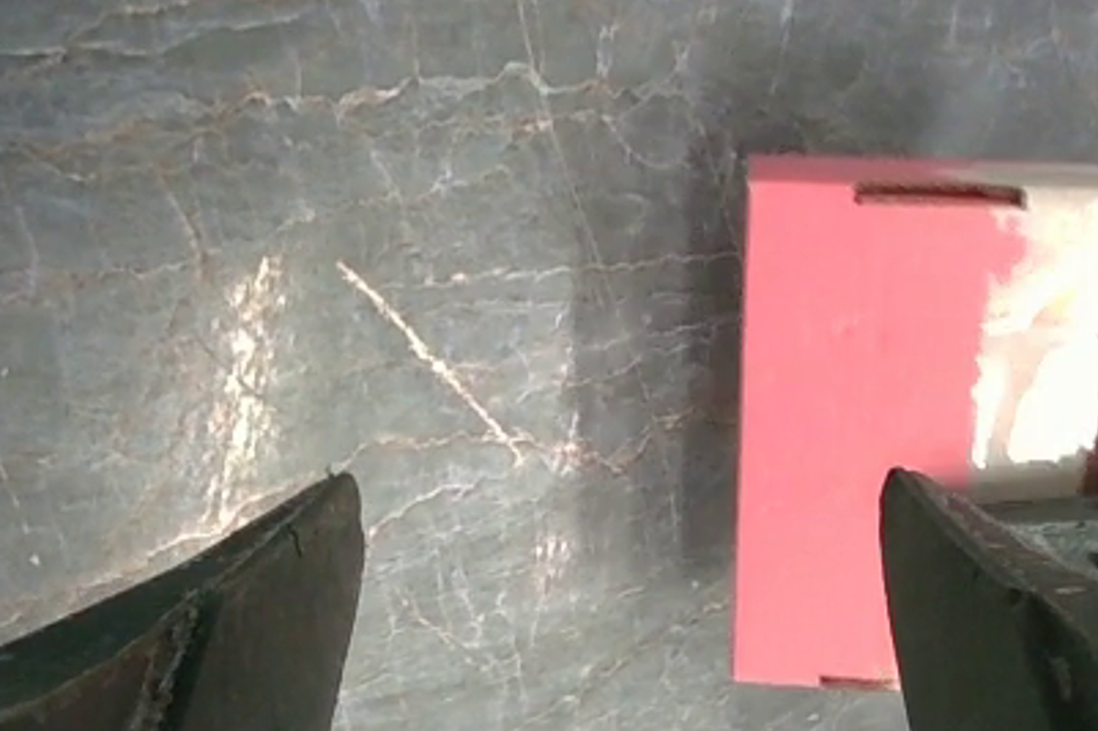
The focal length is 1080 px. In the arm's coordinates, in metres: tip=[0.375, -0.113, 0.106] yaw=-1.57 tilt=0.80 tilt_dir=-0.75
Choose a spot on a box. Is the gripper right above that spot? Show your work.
Box: at (929, 299)
Going straight down, the gripper lands at: (354, 343)
Error right in the picture: about 0.104 m
Error up in the picture: about 0.006 m
Picture right, in the arm's axes = (cos(yaw), sin(yaw)) = (cos(-1.57), sin(-1.57)) = (0.001, -1.000)
Picture up, in the arm's axes = (-sin(yaw), cos(yaw)) = (1.000, 0.001)
Move = error right * picture right + error up * picture up = 0.104 * (0.001, -1.000) + 0.006 * (1.000, 0.001) = (0.006, -0.104) m
Goal = tip + move = (0.375, -0.113) + (0.006, -0.104) = (0.381, -0.217) m
Distance to move = sqrt(0.006^2 + (-0.104)^2) = 0.104 m
Lined up (within 0.02 m)? 0.104 >= 0.02, so no
